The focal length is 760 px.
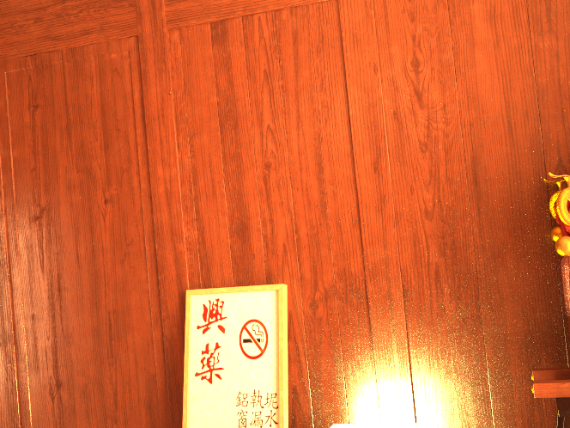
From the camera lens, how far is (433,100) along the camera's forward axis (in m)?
2.62

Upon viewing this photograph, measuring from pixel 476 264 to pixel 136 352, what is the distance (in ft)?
4.41

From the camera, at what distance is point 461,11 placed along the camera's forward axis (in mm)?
2588

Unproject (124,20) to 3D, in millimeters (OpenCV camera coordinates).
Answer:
(-637, -766, 2970)

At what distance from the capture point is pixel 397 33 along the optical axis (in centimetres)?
266

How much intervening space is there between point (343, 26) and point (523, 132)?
28.8 inches

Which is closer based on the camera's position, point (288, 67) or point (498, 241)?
point (498, 241)

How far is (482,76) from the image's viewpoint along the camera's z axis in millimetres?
2572

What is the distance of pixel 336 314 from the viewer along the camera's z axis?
2736 millimetres

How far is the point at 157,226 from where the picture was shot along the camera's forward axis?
2.94 meters

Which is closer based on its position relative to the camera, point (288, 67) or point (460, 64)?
point (460, 64)

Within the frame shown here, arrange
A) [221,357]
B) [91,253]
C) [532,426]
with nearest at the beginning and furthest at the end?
1. [532,426]
2. [221,357]
3. [91,253]

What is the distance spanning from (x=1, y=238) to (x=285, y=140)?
1289 millimetres

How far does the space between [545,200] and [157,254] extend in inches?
56.4

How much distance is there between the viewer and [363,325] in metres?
2.71

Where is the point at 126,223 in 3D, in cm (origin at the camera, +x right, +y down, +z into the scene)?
(-62, 3, 299)

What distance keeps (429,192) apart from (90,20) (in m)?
1.51

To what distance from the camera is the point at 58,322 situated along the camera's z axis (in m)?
3.09

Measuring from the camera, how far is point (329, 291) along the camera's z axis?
2.74 m

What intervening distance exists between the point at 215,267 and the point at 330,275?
0.45 m

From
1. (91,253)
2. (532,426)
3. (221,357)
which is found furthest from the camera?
(91,253)

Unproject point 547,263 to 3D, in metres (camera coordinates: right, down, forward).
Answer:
(0.87, 0.16, 2.52)

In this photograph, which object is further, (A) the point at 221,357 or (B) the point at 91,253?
(B) the point at 91,253
